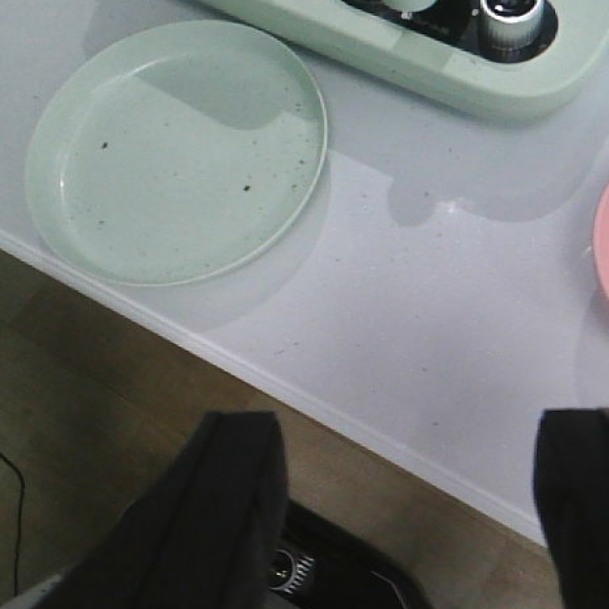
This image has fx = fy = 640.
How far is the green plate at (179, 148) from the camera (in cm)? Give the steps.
Physical size ≈ 18.1 cm
Edge pixels: (29, 152), (324, 152)
Size in pixels = 324 − 29 = 295 px
Depth = focal length × physical size / size in pixels = 640 × 18.1 / 295 = 39.3 cm
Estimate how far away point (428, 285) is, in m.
0.365
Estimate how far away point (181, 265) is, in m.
0.377
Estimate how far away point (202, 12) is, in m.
0.452
